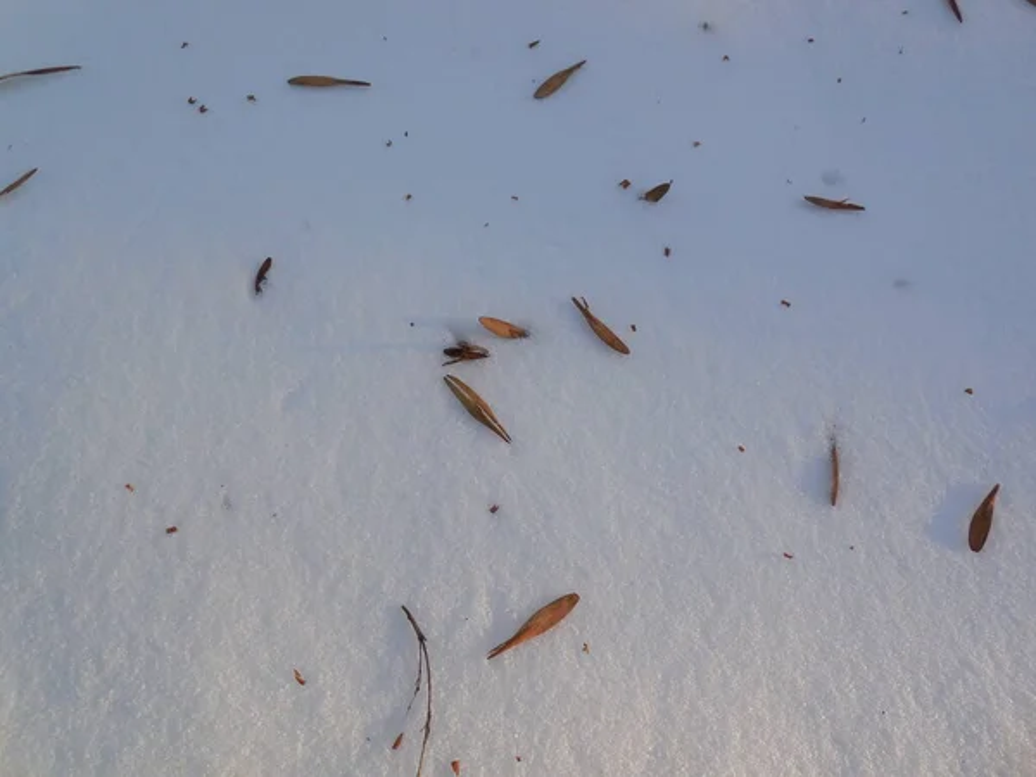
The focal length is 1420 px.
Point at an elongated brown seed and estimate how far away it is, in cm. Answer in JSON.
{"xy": [539, 624], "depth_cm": 46.9}
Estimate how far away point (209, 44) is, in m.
0.541
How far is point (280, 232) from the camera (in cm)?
51.3
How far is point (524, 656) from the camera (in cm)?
46.8
